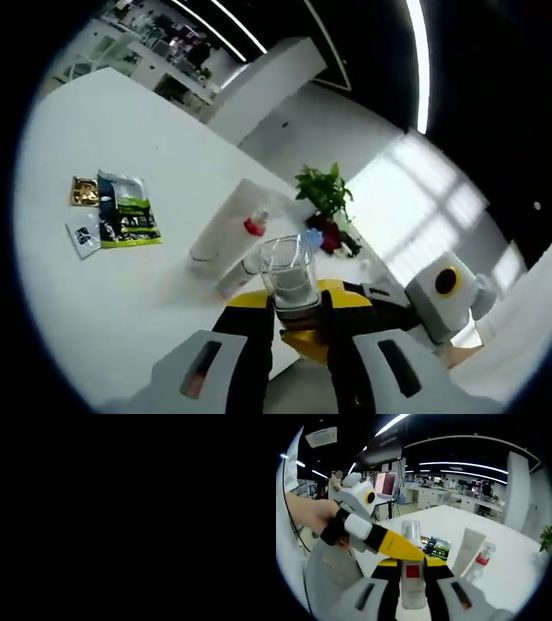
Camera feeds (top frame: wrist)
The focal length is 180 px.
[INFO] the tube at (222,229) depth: 24.1 cm.
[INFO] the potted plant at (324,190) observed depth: 103.4 cm.
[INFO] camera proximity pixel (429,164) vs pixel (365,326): Pixel (365,326).
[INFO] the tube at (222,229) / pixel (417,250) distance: 229.8 cm.
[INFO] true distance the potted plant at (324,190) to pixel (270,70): 223.3 cm.
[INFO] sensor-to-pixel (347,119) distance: 259.6 cm.
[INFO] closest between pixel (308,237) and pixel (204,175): Pixel (204,175).
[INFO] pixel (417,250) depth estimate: 181.8 cm.
